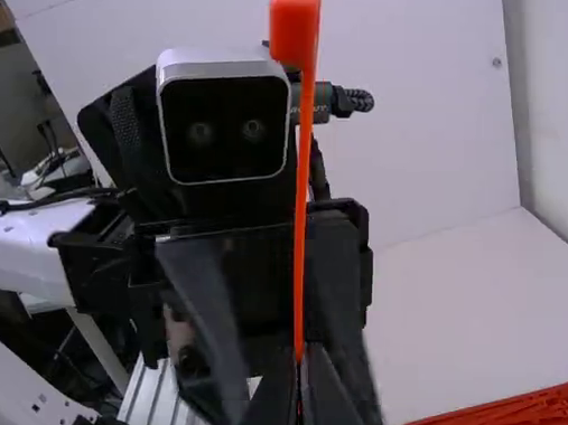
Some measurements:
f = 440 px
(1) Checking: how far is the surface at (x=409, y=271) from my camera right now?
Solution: 32.0 inches
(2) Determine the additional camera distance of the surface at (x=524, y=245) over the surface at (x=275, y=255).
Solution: 24.0 inches
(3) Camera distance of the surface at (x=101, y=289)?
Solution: 10.5 inches
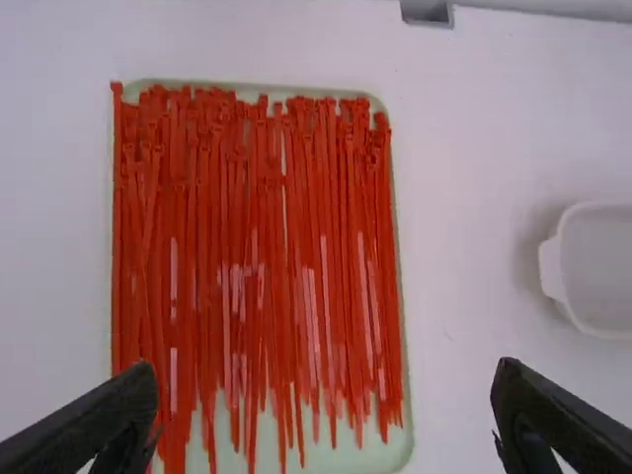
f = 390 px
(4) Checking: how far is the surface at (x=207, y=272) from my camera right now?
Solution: 13.6 inches
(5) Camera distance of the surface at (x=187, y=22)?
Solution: 14.9 inches
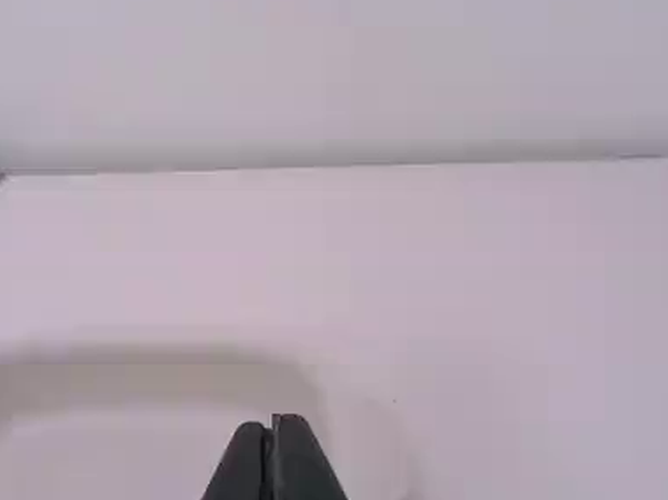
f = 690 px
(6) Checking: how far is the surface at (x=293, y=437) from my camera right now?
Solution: 3.4 inches
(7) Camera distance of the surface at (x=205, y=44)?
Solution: 21.0 inches
